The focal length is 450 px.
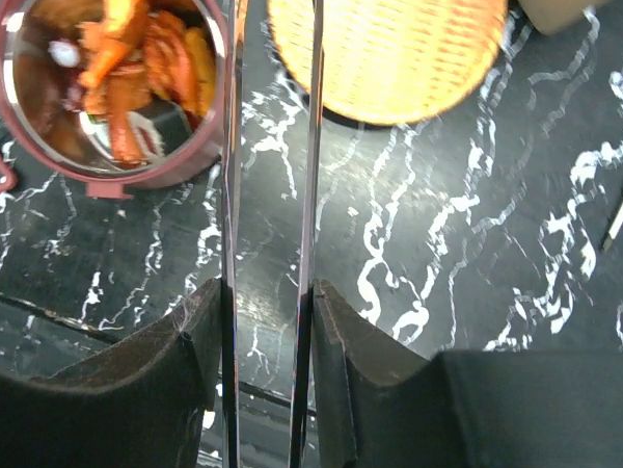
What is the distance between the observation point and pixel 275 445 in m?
0.375

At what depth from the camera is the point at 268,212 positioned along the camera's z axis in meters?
0.366

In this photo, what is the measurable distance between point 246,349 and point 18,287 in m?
0.195

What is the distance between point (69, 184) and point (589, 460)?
39.5 cm

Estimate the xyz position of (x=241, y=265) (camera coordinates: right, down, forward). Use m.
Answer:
(-0.058, 0.026, 0.367)

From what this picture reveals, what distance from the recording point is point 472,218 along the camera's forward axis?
375 millimetres

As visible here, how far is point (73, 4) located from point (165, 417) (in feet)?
1.002

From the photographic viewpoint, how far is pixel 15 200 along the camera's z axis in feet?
1.160

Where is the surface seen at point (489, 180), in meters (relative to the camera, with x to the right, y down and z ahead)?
(0.145, -0.044, 0.375)

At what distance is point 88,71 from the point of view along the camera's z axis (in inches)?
11.32

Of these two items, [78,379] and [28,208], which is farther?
[28,208]

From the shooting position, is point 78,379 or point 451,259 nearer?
point 78,379

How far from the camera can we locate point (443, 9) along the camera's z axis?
0.355 meters

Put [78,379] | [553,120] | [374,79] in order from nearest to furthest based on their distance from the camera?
[78,379], [374,79], [553,120]

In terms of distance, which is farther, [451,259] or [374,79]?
[451,259]

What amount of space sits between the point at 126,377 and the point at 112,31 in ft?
0.919

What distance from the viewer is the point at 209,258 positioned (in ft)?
1.196

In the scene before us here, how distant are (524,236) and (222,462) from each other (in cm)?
31.2

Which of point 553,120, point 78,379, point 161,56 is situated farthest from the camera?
point 553,120

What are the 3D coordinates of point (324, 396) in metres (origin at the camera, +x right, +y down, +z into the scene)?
(0.003, 0.038, 0.105)

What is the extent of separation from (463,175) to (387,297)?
0.386ft

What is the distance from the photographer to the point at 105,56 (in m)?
0.294

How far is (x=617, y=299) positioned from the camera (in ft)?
1.263
